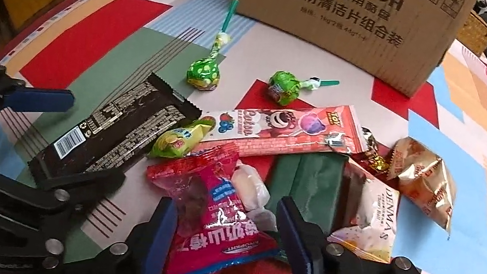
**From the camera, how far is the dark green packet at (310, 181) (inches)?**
It's 5.7 in away.

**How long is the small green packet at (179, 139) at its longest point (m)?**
close to 0.041 m

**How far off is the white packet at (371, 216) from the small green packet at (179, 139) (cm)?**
Estimated: 12.1 cm.

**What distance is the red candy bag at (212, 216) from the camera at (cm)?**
Roughly 11.5 cm.

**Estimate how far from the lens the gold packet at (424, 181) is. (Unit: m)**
0.124 m, roughly.

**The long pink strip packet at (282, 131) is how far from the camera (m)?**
About 0.153 m from the camera.

